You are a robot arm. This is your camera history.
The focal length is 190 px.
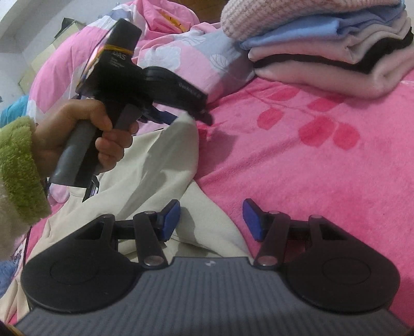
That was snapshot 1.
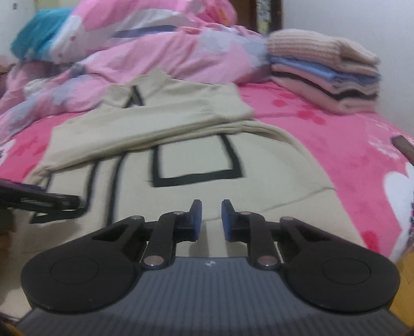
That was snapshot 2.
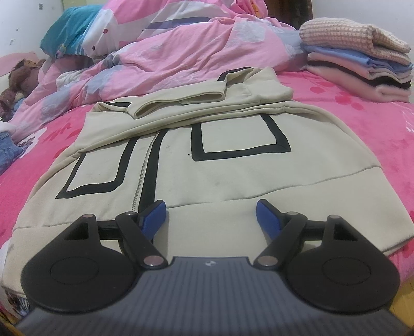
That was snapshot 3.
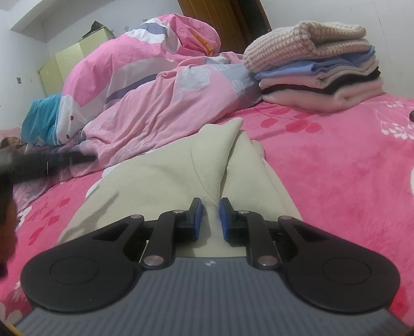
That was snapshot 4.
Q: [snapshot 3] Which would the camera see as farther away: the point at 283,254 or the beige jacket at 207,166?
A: I think the beige jacket at 207,166.
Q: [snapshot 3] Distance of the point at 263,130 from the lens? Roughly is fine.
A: It's roughly 259 millimeters from the lens.
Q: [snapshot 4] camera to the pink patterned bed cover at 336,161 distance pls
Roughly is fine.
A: It's roughly 192 millimeters from the lens.
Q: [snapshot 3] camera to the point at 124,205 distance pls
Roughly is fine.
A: About 182 millimeters from the camera.
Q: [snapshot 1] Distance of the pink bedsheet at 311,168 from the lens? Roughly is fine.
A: About 152 millimeters from the camera.
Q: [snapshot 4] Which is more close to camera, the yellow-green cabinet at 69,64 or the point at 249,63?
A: The point at 249,63 is nearer the lens.
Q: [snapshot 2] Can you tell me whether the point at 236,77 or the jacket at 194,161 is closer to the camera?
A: That's the jacket at 194,161.
